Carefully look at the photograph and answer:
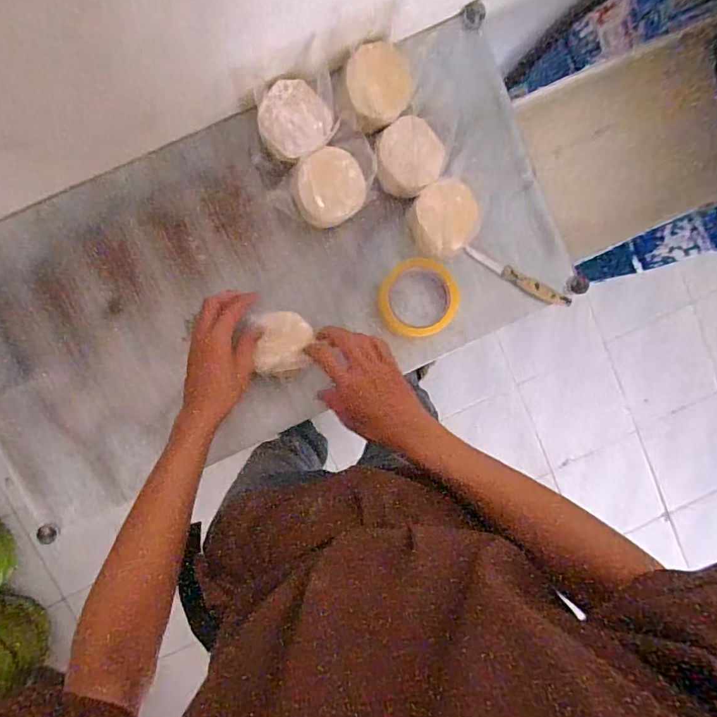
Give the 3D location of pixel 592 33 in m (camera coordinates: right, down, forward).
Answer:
(0.347, -0.487, 0.814)

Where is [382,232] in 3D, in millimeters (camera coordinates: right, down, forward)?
(27, -160, 639)

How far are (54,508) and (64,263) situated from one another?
31.1cm

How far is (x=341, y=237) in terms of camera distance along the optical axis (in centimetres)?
63.7

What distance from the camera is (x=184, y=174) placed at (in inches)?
23.65

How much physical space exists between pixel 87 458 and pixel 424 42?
2.207 ft

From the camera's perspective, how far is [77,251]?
0.58m

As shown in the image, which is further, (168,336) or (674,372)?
(674,372)

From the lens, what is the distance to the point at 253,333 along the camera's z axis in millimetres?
557

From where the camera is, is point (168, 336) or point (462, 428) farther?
point (462, 428)

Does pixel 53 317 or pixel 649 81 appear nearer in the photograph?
pixel 53 317

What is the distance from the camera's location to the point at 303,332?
1.929 ft

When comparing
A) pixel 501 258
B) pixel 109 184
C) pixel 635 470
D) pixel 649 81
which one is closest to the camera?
pixel 109 184

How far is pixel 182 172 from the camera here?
600 millimetres

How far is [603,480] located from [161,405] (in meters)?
1.42

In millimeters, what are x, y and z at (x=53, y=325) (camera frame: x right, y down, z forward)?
(-391, -43, 581)

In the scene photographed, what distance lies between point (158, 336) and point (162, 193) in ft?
0.59

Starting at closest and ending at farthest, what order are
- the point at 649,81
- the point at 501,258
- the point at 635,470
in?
the point at 501,258 < the point at 649,81 < the point at 635,470

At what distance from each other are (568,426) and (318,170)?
123.5 centimetres

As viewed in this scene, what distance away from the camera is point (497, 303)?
0.67 m

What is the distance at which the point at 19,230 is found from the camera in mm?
563

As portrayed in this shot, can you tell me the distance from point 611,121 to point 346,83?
434 mm

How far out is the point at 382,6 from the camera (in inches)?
21.79
